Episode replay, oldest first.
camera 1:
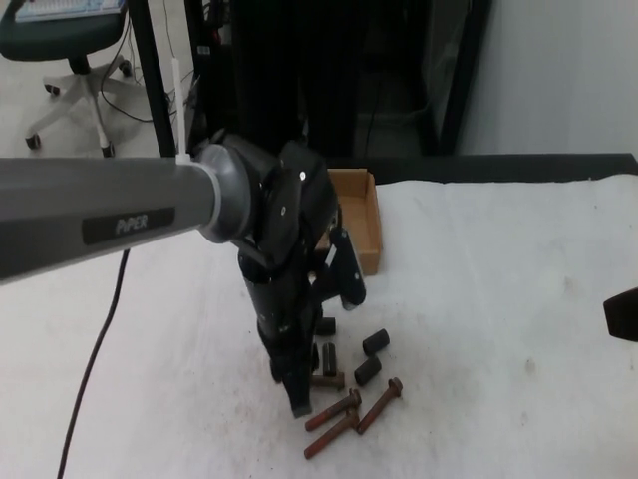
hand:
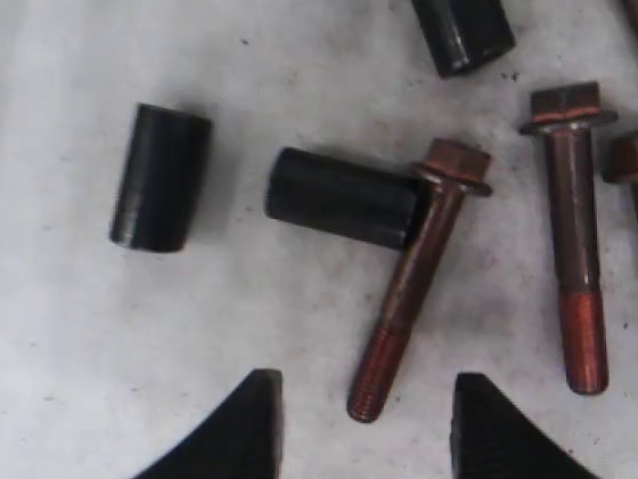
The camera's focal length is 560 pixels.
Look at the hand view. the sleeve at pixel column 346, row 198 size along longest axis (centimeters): 3.6
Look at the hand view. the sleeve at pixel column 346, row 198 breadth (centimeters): 1.7
